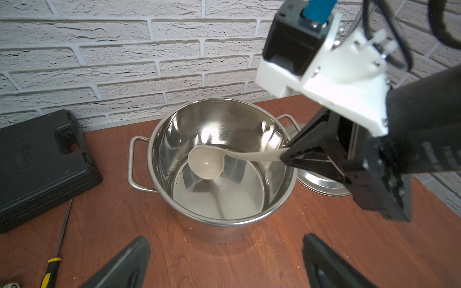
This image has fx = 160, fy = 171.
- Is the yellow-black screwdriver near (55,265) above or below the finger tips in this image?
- In the image, the yellow-black screwdriver near (55,265) is below the finger tips.
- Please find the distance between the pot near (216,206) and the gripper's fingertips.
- About 0.300 m straight-line.
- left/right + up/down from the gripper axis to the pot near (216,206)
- To center the pot near (216,206) on the tool axis, the gripper moves 0.024 m left and 0.201 m down.
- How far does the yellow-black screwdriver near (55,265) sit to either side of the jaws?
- Best guess: 0.314 m left.
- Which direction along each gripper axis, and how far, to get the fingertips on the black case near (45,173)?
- You'd move 0.373 m left, 0.105 m down and 0.212 m forward.
